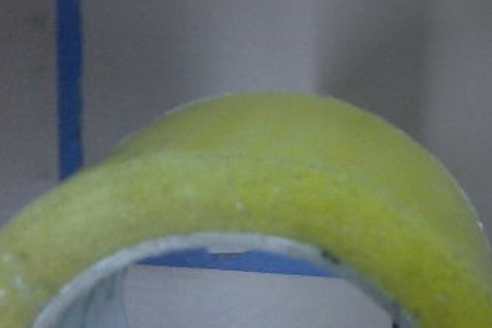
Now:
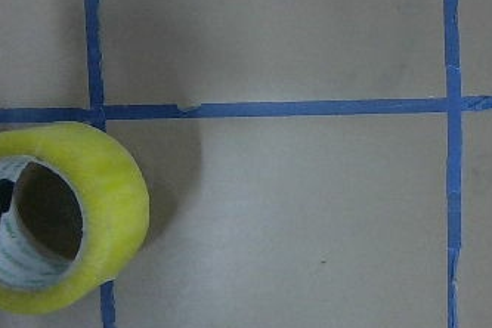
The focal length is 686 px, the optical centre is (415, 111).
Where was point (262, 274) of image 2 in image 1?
out of view
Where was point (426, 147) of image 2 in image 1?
out of view
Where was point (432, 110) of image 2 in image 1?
out of view
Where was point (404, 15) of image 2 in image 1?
out of view
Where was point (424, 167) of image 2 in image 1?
out of view
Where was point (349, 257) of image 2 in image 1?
out of view
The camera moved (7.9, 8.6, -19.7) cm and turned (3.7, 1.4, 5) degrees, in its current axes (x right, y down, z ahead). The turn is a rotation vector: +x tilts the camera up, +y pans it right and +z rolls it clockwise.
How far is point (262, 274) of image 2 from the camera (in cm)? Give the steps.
Match in image 1: out of view, so can't triangulate
Estimated depth ≈ 48.3 cm
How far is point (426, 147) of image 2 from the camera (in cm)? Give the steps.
Match in image 1: out of view, so can't triangulate
Estimated depth ≈ 47.6 cm
